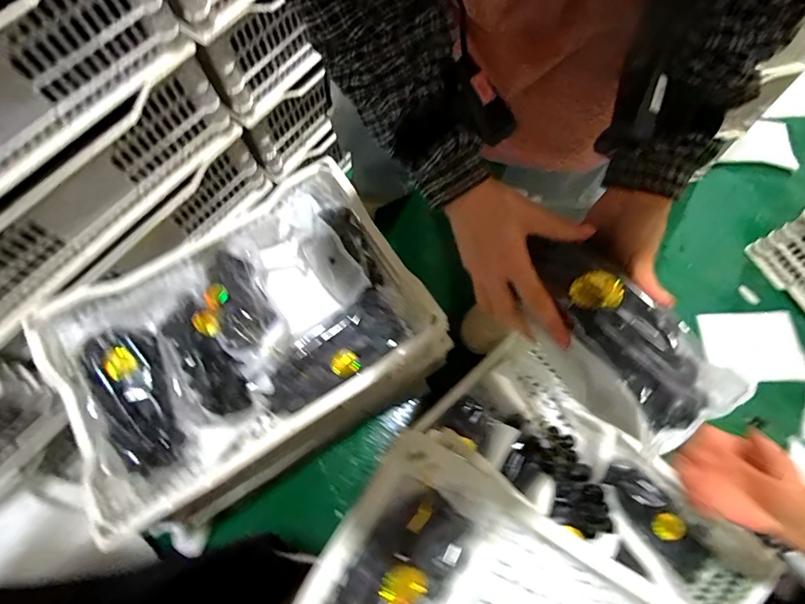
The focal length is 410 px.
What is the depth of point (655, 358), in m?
0.300
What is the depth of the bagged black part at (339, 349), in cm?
62.4
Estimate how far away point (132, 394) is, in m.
0.574
